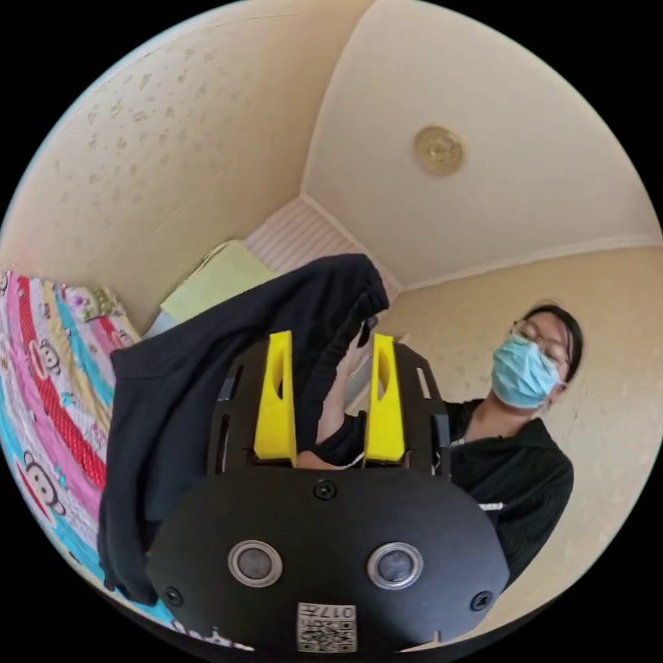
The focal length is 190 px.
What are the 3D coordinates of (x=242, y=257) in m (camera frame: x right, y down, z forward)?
(-0.973, -0.870, 1.845)

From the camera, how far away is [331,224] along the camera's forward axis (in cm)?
247.4

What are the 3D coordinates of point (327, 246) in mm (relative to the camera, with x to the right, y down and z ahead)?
(-85, -1239, 2461)

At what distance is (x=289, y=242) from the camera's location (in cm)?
225.6

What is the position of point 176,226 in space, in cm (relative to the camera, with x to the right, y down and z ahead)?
(-113.9, -81.4, 98.9)

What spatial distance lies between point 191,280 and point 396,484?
220.4 cm

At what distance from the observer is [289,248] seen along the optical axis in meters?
2.25

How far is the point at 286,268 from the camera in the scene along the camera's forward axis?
2.23 m

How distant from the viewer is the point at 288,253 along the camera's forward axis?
7.382 feet

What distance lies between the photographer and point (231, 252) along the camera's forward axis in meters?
1.79

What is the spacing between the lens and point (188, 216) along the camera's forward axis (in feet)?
3.36

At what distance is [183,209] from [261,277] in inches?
41.85

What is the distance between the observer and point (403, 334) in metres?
2.22

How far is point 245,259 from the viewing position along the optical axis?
1.86 meters

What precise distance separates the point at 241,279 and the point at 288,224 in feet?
3.38
